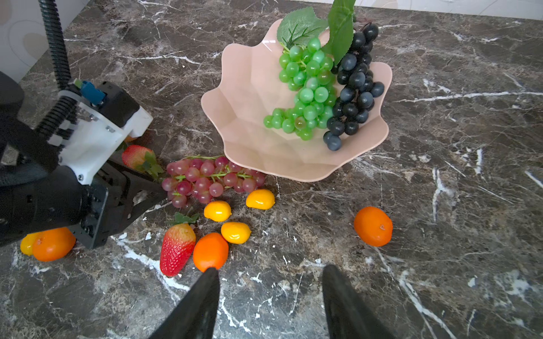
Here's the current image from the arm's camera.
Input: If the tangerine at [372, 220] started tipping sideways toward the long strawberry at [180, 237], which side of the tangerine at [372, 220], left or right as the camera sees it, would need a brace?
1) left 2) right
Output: 1)
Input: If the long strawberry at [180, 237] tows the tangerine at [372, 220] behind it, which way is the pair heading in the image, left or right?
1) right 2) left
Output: 2)
